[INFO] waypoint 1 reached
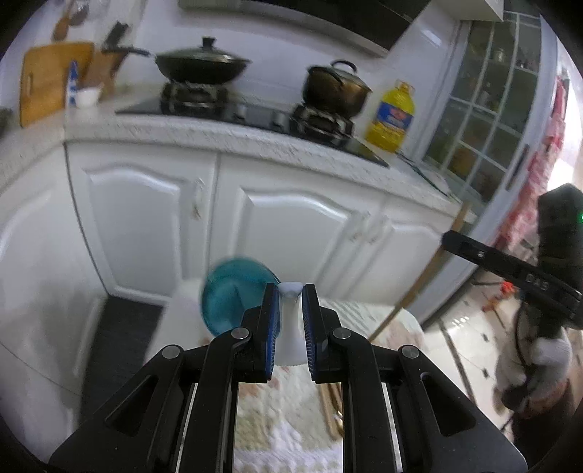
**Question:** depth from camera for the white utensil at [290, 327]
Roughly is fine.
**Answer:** 117mm

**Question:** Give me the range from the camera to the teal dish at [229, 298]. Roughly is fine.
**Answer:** 310mm

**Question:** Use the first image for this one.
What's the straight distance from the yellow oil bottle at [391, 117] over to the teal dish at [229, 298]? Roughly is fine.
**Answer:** 945mm

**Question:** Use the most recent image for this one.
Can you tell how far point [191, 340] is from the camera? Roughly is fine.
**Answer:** 324mm

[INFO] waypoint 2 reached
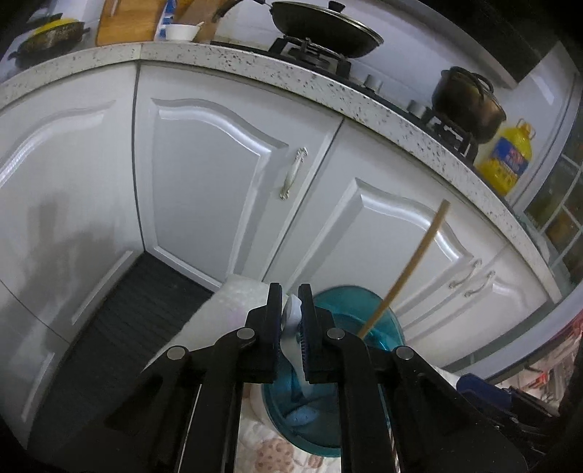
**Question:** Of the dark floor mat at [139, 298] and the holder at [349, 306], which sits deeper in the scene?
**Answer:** the dark floor mat

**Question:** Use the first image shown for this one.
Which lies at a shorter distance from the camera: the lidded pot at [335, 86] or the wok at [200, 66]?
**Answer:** the wok

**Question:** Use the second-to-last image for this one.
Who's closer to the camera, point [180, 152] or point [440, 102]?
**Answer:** point [180, 152]

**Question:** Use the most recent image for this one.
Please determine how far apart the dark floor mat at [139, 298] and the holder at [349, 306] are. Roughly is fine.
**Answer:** 744mm

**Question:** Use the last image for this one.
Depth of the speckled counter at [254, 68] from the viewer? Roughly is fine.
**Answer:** 260mm

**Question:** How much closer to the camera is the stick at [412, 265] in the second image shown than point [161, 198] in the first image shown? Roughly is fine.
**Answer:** 343mm

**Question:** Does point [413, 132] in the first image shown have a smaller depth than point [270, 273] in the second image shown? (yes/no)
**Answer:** no

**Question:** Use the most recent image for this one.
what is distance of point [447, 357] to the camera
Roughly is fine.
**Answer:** 651mm

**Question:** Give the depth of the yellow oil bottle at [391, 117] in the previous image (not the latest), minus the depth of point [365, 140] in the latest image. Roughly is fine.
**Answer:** 489mm

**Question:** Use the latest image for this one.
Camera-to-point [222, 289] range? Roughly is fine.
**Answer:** 287mm

